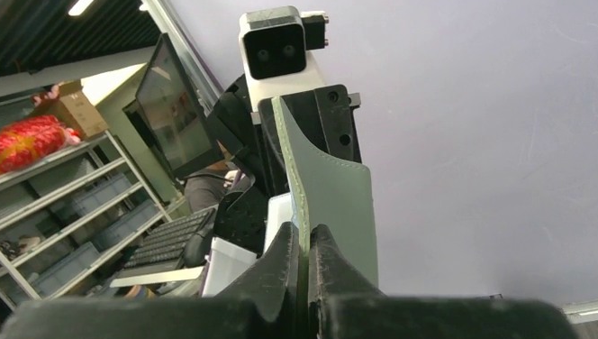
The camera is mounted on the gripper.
Work out how much farther the point at (542, 295) lies from the camera than the point at (241, 250) does. (in centimetres) Just the number.
Answer:
29.3
Work out how much farther the point at (166, 199) lies from the camera than the point at (354, 59) does. (in centimetres) Just the number.
Answer:
415.2
Work out how much farther the point at (110, 177) lies from the camera than the point at (593, 122) does. (in centimetres) Just the number.
Answer:
356.7
What's the z-distance of the point at (36, 50) from the camera? (in centimetres) Just the number.
Answer:
376.7
Between the point at (166, 199) and the point at (36, 50), how far is it? (in centimetres) Just the number.
Answer:
199.8
